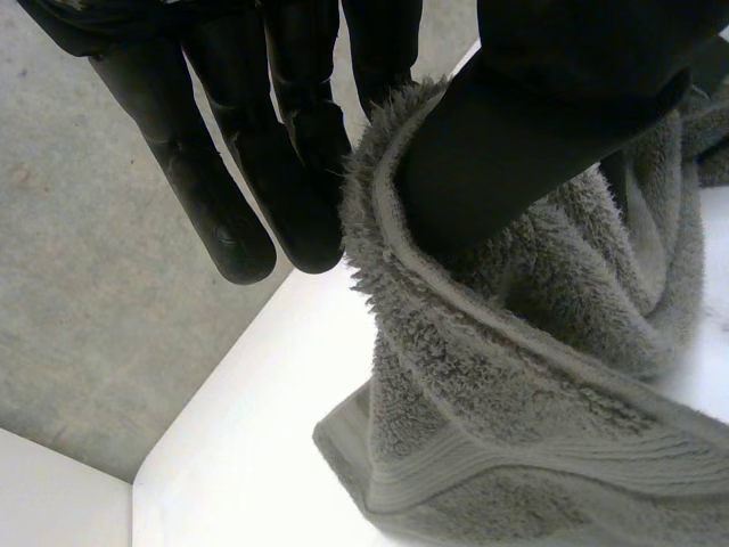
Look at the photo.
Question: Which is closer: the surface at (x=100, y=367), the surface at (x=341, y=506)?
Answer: surface at (x=341, y=506)

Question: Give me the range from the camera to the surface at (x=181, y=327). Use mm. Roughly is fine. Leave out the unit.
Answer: 766

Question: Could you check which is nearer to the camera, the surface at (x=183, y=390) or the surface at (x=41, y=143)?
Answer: surface at (x=41, y=143)

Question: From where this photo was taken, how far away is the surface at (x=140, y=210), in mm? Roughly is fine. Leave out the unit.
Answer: 710

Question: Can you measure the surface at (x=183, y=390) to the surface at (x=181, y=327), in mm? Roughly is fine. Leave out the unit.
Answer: 114

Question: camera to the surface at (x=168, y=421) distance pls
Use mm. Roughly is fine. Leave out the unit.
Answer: 778

